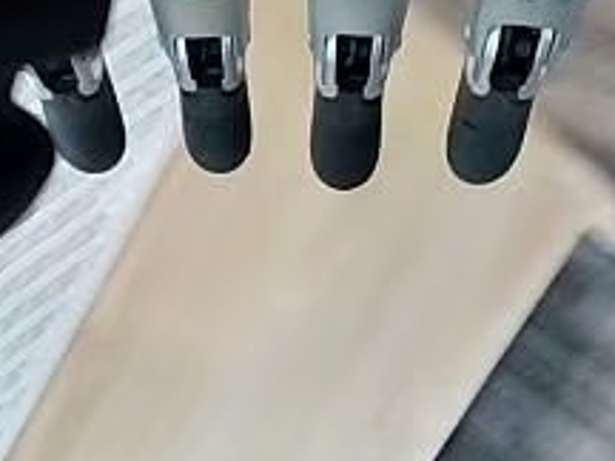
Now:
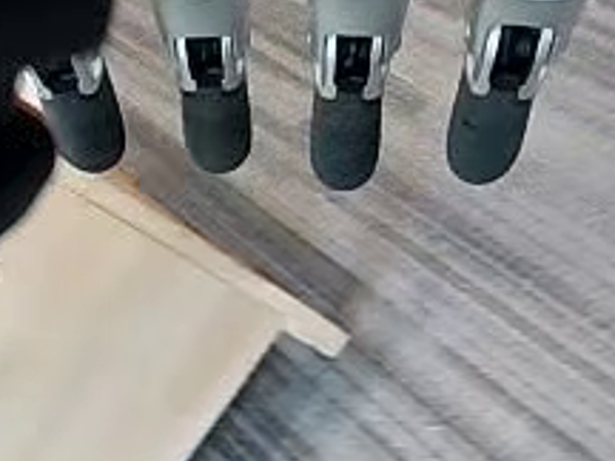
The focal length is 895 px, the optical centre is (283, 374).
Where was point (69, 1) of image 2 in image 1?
on the gripper
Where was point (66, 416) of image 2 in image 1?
[391, 312]
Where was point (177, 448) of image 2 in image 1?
[481, 360]
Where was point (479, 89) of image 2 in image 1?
on the gripper
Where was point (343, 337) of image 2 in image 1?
out of view
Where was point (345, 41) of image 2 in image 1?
on the gripper
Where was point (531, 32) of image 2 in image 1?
on the gripper
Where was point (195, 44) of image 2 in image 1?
on the gripper
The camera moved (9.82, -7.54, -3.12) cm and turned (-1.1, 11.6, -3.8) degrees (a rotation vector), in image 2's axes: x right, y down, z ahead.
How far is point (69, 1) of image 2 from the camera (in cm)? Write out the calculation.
Match in image 1: it moves with the camera, so can't triangulate
Depth by eye ≈ 6.3 cm
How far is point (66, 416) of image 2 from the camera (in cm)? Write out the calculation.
Match in image 1: (391, 312)
Lens distortion: small
Corrected for the turn = (391, 312) rotated by (1.1, -11.6, 3.8) degrees = (214, 296)
Shift in x = 214 - 66 = 148 px
Pixels from centre = 214 - 283 = -69 px
Depth = (focal length · move right - pixels from centre · move ahead) / shift = (895 · 9.82 - (-69) · (-3.12)) / 148 = (8788.9 - 215.28) / 148 = 8573.62 / 148 = 57.9 cm
